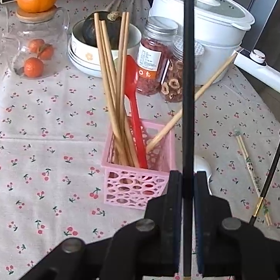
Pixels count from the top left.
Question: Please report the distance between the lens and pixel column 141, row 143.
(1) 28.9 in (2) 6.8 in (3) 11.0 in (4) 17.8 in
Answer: (3) 11.0 in

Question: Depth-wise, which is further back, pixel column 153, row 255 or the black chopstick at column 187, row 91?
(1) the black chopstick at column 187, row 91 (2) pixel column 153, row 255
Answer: (1) the black chopstick at column 187, row 91

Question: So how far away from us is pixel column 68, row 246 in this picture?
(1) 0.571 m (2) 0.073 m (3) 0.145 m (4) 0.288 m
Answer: (2) 0.073 m

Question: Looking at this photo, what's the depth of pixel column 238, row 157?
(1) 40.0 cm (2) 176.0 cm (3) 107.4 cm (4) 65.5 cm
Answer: (1) 40.0 cm

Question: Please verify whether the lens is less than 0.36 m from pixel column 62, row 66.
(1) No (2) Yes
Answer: (1) No

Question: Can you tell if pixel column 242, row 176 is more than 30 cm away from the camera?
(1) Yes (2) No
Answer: (1) Yes

